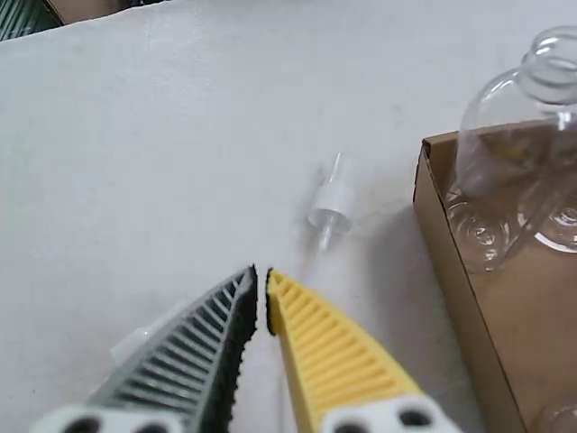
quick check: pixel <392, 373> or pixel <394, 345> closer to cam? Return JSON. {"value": "pixel <392, 373>"}
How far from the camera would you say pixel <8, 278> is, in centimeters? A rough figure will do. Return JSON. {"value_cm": 24}
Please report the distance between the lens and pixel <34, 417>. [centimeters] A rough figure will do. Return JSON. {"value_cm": 19}
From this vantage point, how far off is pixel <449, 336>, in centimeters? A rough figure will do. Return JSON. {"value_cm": 19}
